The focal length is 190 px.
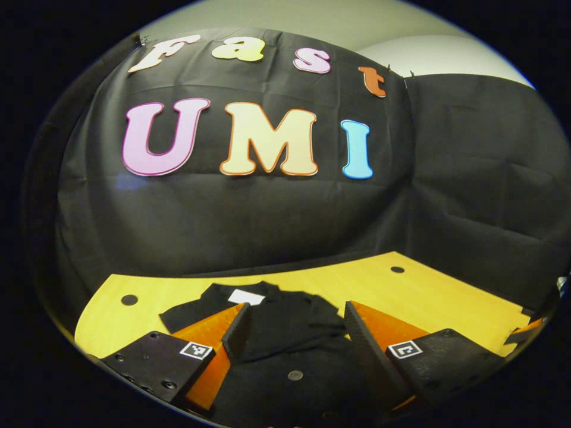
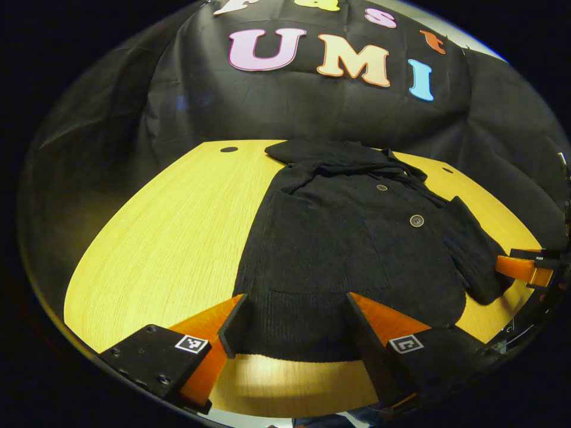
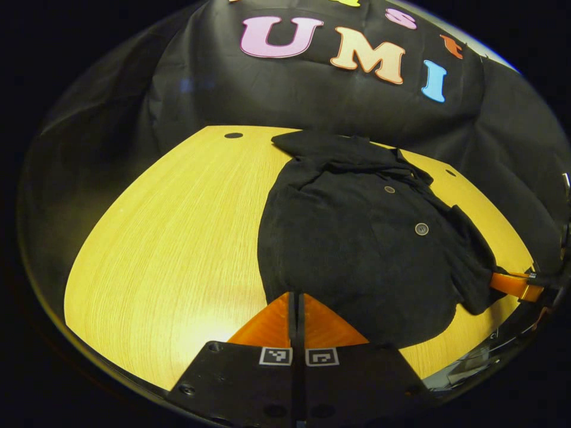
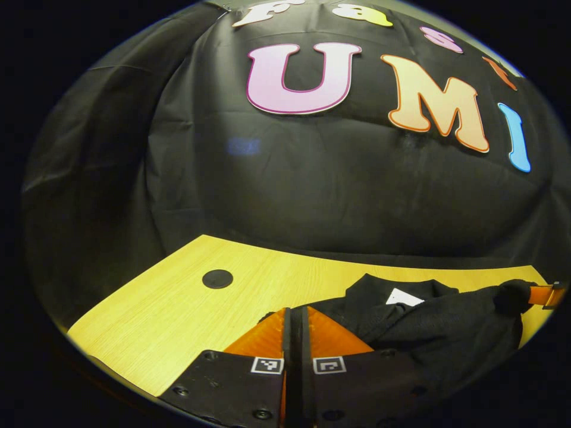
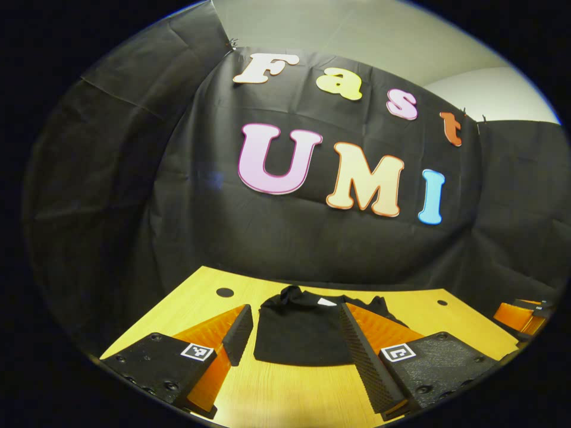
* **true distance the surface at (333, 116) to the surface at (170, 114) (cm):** 70.3
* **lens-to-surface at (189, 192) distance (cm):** 70.4
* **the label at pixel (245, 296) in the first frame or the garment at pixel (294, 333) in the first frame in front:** garment
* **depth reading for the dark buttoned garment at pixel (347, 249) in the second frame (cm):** 18.5
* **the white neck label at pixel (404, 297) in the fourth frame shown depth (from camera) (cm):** 23.4
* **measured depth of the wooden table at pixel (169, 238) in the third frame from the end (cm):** 19.2
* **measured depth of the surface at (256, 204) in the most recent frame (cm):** 68.6
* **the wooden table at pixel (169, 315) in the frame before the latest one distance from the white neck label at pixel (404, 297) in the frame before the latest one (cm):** 35.0
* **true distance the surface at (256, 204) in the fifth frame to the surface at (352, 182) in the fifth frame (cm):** 37.5
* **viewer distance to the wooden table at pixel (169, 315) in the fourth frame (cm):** 17.4
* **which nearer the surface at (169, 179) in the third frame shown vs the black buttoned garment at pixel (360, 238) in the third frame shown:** black buttoned garment at pixel (360, 238) in the third frame shown
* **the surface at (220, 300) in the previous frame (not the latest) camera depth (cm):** 21.9
